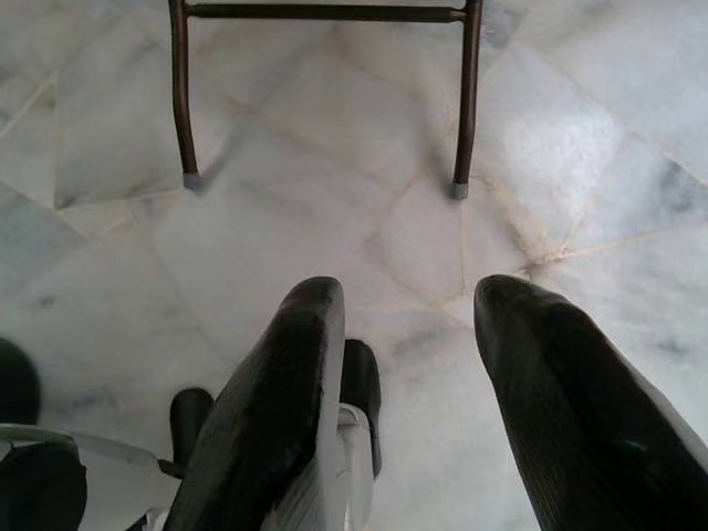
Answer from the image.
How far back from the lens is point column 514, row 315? 0.081m
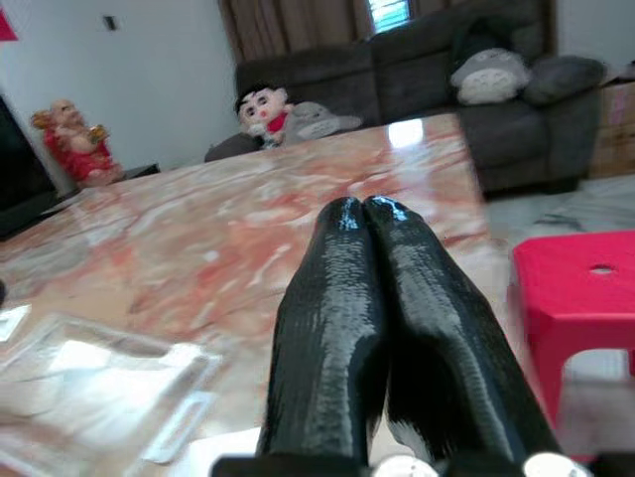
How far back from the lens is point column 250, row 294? 0.373m
